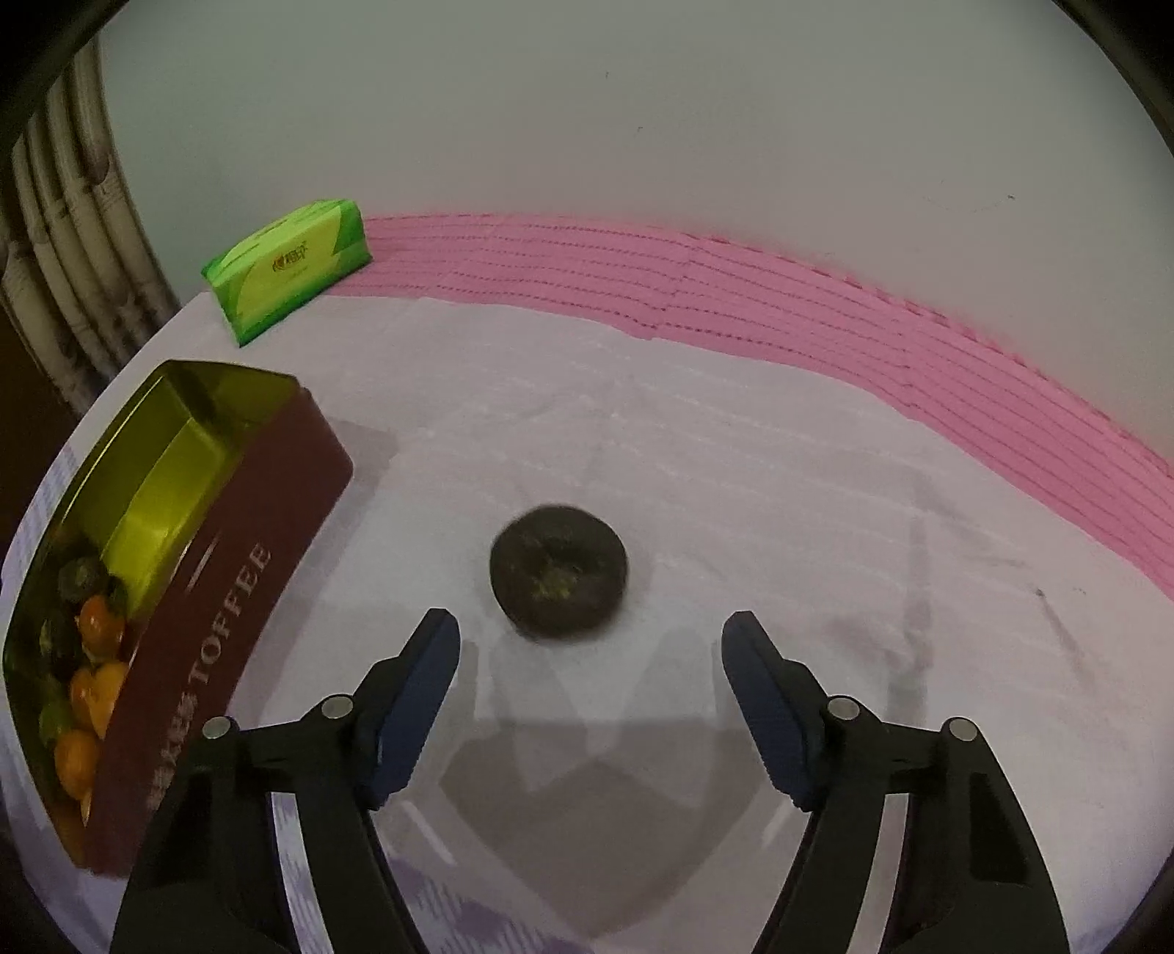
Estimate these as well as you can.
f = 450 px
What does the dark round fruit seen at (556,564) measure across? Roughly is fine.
4 cm
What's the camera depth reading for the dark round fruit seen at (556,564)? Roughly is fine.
14 cm
